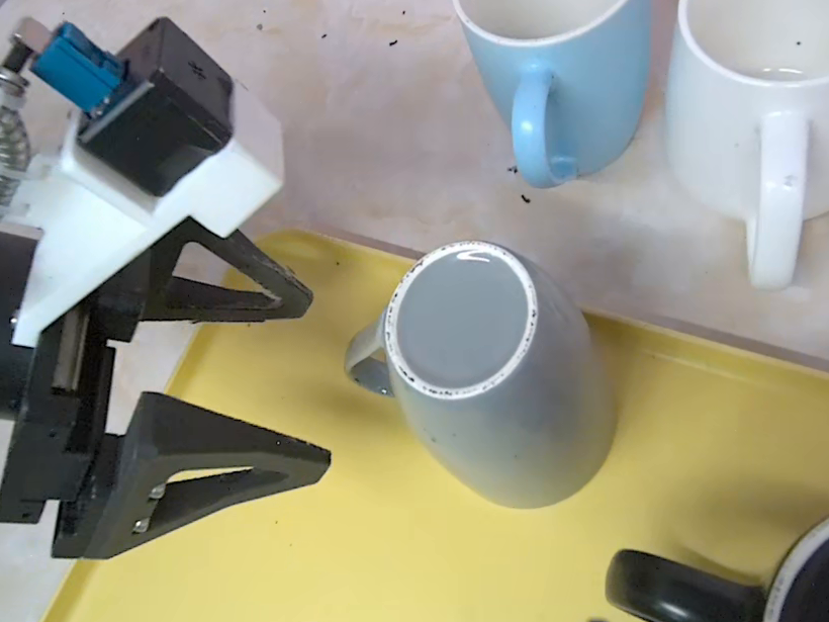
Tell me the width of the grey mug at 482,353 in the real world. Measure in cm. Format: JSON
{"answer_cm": 6.8}
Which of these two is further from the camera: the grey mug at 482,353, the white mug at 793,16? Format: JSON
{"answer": "white mug"}
